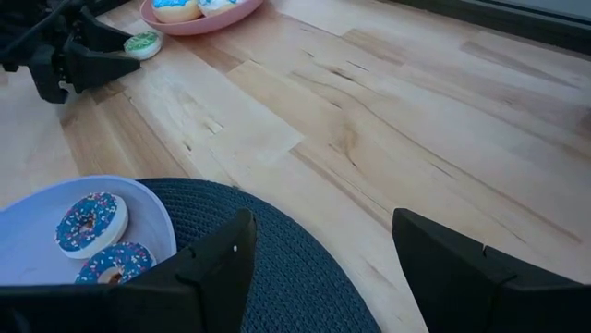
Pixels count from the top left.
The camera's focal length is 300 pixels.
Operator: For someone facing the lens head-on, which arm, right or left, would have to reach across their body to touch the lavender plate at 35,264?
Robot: left
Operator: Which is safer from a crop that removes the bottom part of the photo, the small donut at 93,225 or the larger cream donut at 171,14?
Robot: the larger cream donut
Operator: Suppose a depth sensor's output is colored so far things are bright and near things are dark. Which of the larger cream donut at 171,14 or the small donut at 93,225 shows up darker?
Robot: the small donut
